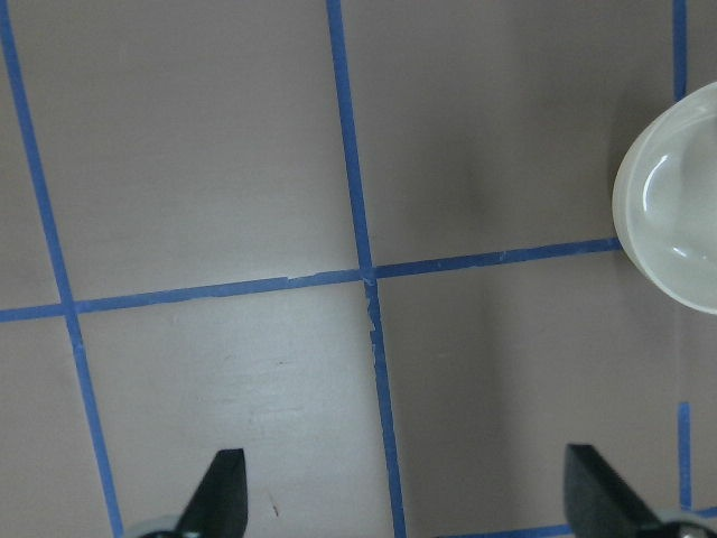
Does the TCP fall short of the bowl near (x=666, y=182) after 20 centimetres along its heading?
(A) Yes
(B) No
(A)

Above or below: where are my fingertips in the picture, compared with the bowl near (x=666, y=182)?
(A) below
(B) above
(A)

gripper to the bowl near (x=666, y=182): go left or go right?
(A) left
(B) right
(B)

